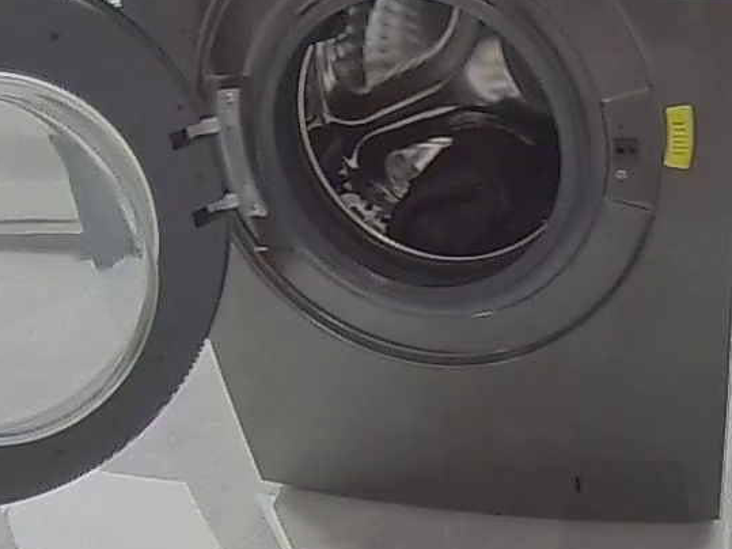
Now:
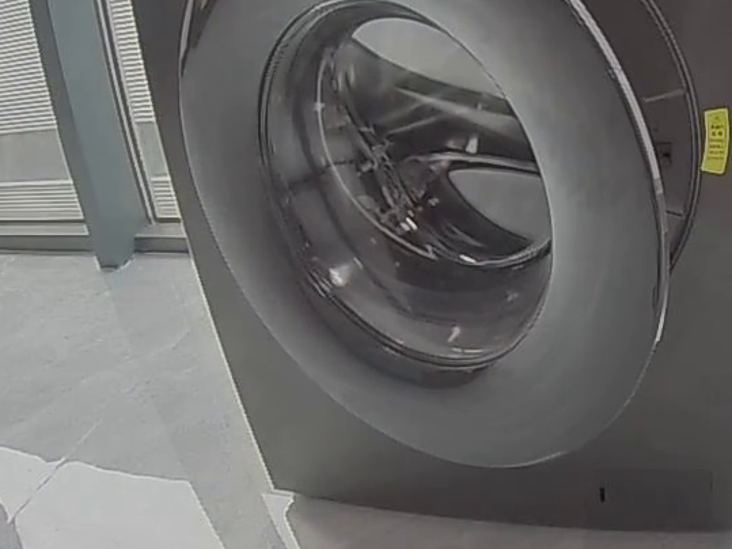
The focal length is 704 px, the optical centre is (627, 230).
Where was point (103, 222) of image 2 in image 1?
[97, 221]
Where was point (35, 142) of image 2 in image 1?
[31, 143]
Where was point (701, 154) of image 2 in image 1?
[665, 150]
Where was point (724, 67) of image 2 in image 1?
[688, 65]
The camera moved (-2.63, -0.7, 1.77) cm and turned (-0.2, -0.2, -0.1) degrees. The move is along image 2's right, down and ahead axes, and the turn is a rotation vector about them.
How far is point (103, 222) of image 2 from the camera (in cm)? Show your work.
Match in image 1: (97, 221)
Lens distortion: too large to triangulate
Estimated depth ≈ 136.6 cm
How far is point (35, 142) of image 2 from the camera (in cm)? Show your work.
Match in image 1: (31, 143)
Lens distortion: too large to triangulate
Estimated depth ≈ 145.0 cm
